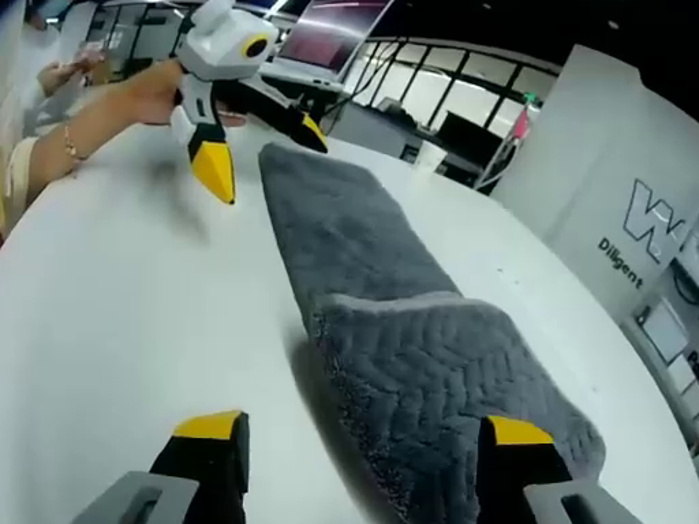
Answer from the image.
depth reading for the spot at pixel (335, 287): 216 mm
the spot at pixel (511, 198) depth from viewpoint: 2386 mm
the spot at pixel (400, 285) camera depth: 245 mm
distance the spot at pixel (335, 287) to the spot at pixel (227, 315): 85 mm
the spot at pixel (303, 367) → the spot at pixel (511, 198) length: 2801 mm
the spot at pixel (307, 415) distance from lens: 131 mm
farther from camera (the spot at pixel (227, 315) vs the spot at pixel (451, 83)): the spot at pixel (451, 83)
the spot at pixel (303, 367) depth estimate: 154 mm
